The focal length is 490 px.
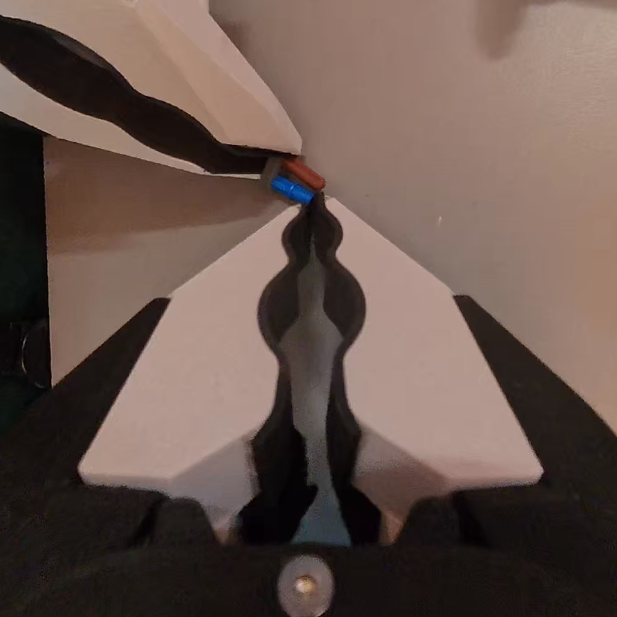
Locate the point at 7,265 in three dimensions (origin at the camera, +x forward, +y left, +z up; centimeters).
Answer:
(18.8, 11.7, 1.9)

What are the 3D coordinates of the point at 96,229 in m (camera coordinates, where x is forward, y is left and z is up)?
(0.187, 0.083, 0.033)

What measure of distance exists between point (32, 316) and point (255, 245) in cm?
13.7

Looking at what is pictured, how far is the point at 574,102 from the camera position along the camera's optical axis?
0.12 metres

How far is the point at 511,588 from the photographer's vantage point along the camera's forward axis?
0.05m

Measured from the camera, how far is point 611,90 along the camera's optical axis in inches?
4.69

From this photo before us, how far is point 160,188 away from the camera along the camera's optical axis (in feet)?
0.57

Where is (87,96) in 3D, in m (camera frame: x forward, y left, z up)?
(0.123, 0.059, 0.057)

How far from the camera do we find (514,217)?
131 millimetres

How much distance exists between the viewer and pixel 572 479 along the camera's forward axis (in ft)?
0.22

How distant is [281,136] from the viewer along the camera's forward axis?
0.13 metres

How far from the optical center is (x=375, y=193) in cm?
14.5

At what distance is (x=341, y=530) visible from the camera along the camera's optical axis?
159 mm
